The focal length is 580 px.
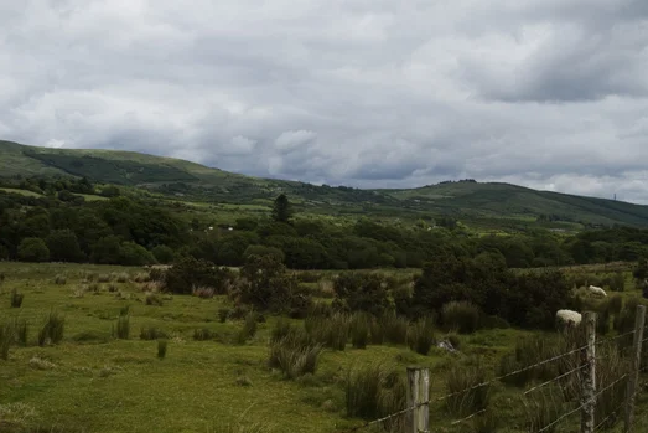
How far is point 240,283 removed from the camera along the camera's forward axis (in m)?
25.7

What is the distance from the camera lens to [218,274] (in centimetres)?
2744

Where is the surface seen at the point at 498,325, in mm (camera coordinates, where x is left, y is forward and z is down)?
(-5691, 19053, 3557)

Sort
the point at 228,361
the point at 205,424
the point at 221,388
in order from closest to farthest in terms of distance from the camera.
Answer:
the point at 205,424 < the point at 221,388 < the point at 228,361

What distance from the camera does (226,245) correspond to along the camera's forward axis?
190ft

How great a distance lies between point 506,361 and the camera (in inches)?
469

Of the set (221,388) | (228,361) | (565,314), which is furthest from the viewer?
(565,314)

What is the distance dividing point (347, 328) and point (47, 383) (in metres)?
7.77

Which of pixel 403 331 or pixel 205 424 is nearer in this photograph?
pixel 205 424

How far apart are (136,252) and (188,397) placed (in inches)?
1974

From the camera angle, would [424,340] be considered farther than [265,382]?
Yes

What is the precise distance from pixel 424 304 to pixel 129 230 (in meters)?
53.5

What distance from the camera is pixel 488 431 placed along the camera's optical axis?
8389 mm

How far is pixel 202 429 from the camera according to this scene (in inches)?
326

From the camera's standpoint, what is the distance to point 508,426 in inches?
342

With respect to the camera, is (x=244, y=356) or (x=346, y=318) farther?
(x=346, y=318)

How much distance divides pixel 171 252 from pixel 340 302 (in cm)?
4592

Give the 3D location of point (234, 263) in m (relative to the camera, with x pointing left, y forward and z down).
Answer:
(8.82, 56.87, 4.66)

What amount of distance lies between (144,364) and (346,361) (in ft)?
14.4

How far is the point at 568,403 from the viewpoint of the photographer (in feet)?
30.8

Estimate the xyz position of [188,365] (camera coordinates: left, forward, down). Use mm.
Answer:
(2815, 11990, 3098)

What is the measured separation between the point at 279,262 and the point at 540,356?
13348 mm

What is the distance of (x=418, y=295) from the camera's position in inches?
807
